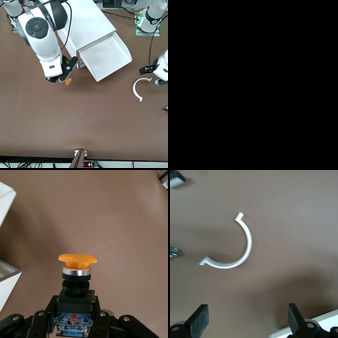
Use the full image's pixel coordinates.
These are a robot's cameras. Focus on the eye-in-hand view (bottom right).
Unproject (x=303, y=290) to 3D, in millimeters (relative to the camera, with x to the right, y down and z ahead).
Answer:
(170, 124, 457)

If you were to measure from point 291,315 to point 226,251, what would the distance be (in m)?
0.32

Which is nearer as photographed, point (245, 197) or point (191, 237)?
point (245, 197)

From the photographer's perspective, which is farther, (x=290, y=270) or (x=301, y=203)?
(x=290, y=270)

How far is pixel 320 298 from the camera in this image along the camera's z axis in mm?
466

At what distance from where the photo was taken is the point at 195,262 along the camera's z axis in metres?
0.42

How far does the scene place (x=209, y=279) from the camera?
1.444ft

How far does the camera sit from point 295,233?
1.333 feet

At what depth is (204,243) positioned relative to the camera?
409 mm

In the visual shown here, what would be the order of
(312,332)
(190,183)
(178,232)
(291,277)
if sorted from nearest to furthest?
(312,332) < (190,183) < (178,232) < (291,277)

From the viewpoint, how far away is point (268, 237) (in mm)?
408

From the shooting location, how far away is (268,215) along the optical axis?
0.39m

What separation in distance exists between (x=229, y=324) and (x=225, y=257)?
0.841 ft

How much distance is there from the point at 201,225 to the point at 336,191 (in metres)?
0.40

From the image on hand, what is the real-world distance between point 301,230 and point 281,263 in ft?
0.38

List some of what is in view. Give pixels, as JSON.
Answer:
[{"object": "ring", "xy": [249, 241]}]

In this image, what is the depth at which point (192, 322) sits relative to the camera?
0.12m

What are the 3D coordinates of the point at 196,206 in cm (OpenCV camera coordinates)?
(-15.9, -13.2, 38.2)
